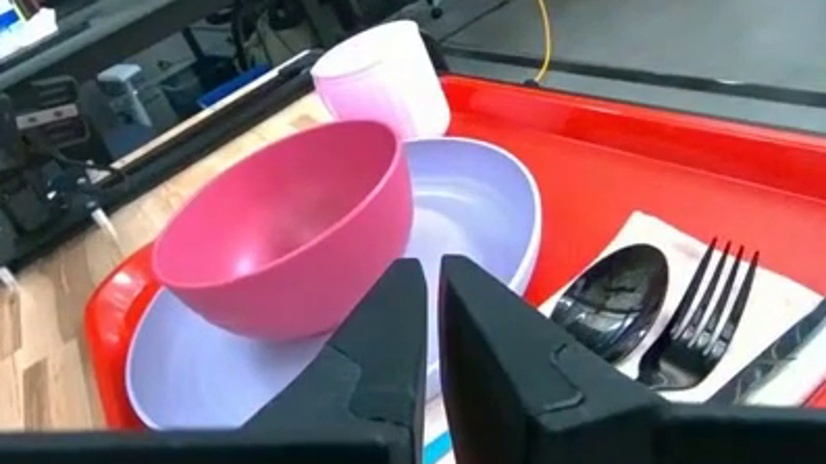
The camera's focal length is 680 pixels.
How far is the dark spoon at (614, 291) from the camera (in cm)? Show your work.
Actual span ≈ 3.5 cm
Edges: (588, 271), (652, 321)
Span in the image = √((652 − 588)² + (321 − 271)²) = 81 px
Distance from the camera = focal length × actual span / span in the image = 680 × 3.5 / 81 = 29.4 cm
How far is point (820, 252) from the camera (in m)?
0.29
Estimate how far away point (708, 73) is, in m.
2.21
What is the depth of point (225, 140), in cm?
77.7
